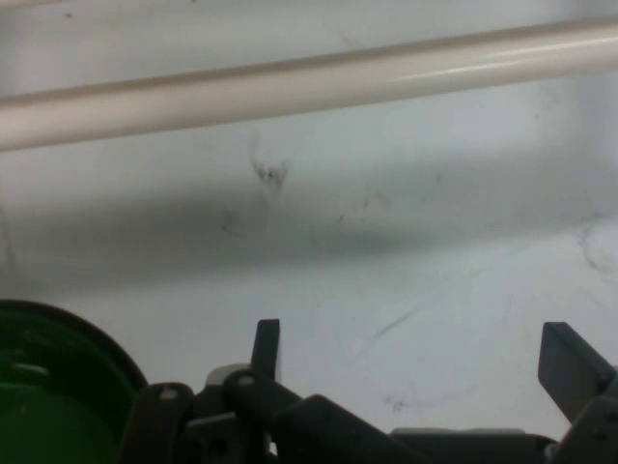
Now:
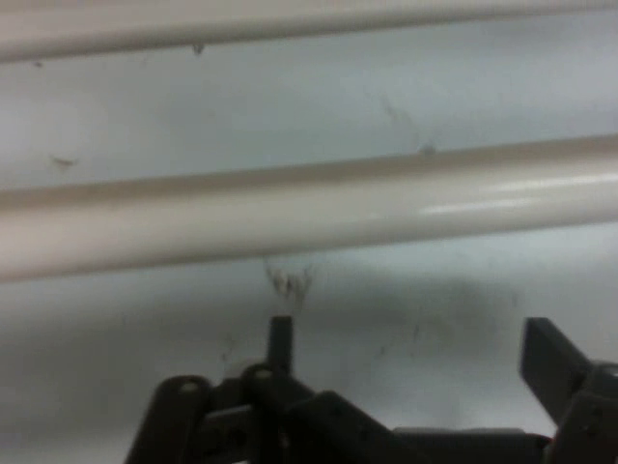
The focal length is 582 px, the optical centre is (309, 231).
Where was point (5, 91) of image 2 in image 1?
[42, 34]
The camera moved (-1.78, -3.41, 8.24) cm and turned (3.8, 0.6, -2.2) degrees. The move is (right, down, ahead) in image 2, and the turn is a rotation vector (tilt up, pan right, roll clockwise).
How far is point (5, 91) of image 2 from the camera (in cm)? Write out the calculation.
Same point in image 1: (42, 34)
Lens distortion: small
Corrected for the turn = (42, 34) rotated by (-3.8, -0.6, 2.2) degrees = (47, 65)
Parallax in x = 47 - 5 = 42 px
Pixels from centre = 47 - 309 = -262 px
Depth = (focal length × move right - pixels from centre × move ahead) / parallax = (582 × (-1.78) - (-262) × 8.24) / 42 = (-1035.96 - (-2158.88)) / 42 = 1122.92 / 42 = 26.7 cm
